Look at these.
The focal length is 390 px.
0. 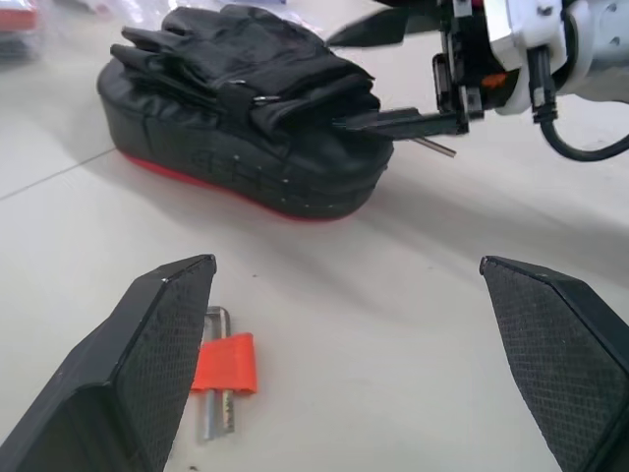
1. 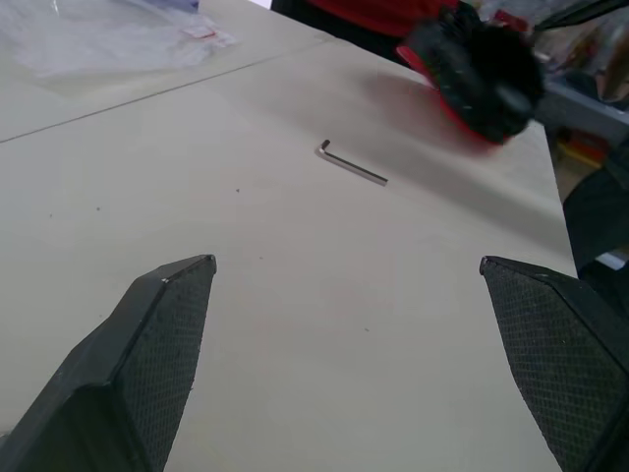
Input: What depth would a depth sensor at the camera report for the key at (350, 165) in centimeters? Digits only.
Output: 32.8
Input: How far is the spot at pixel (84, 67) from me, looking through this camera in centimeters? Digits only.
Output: 31.7
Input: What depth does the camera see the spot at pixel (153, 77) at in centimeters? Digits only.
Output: 34.5
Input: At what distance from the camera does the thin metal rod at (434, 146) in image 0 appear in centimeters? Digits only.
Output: 36.7
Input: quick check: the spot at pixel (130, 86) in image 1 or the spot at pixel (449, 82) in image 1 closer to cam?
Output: spot at pixel (130, 86) in image 1
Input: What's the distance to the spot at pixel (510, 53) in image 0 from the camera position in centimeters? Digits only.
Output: 18.7
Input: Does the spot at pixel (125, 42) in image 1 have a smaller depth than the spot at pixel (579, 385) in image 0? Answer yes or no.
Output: no
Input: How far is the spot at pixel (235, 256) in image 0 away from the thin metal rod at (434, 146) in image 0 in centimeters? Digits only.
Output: 23.1
